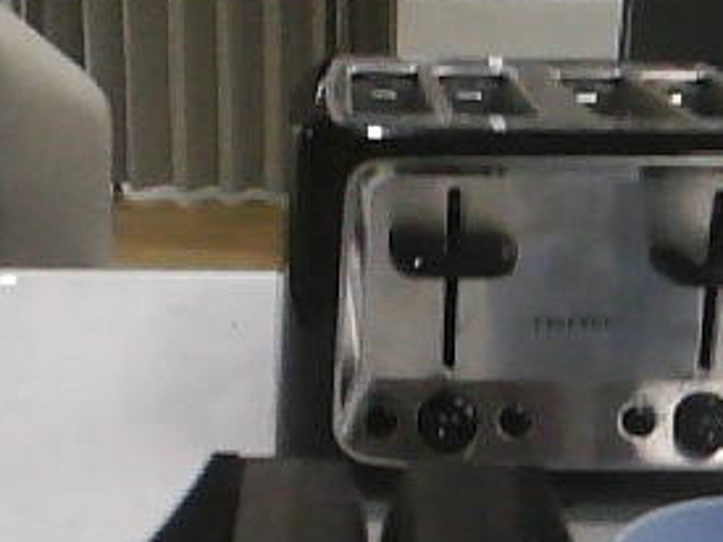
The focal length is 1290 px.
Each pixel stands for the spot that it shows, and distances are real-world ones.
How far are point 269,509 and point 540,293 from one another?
18.48 inches

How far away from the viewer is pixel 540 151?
550mm

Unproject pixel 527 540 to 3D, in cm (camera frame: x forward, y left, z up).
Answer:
(10.3, -1.3, -2.2)

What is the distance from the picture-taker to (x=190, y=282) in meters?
0.92

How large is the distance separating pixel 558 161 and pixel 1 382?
1.184 feet

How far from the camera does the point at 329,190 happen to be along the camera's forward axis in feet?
1.84

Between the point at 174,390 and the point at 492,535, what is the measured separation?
0.64 meters

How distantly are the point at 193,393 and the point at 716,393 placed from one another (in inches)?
11.61

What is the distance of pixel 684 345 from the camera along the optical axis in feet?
1.89

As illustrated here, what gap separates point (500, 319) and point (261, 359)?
0.794 ft

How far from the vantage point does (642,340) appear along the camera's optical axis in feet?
1.89

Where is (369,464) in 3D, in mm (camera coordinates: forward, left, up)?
(580, -4, -87)

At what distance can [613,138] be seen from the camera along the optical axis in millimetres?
551

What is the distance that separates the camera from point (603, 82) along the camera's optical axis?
2.306ft

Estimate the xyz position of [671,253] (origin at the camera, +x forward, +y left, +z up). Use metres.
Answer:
(0.557, -0.135, 0.007)

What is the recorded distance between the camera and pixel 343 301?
1.864ft

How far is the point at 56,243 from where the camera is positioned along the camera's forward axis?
170.5 cm

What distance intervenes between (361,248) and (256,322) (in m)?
0.29
